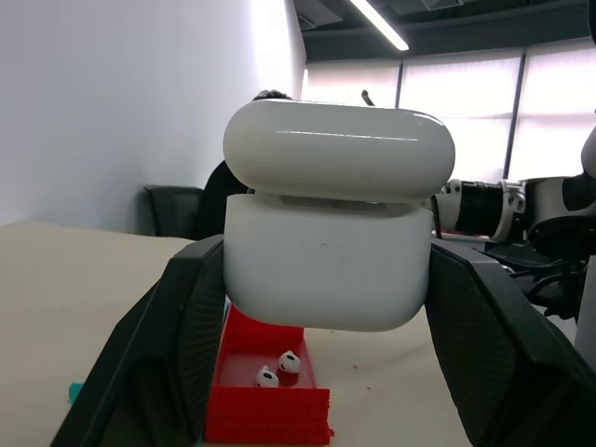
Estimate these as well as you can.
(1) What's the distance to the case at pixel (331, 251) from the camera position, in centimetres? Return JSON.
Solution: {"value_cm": 8.4}
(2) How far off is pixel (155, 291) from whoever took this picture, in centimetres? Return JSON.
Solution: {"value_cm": 6.9}
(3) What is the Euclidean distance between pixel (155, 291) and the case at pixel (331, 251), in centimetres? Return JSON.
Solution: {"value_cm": 3.8}
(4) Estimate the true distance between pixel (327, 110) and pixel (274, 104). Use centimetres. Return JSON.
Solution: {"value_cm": 1.1}
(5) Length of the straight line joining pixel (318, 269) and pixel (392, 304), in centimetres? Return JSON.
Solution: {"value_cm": 1.8}
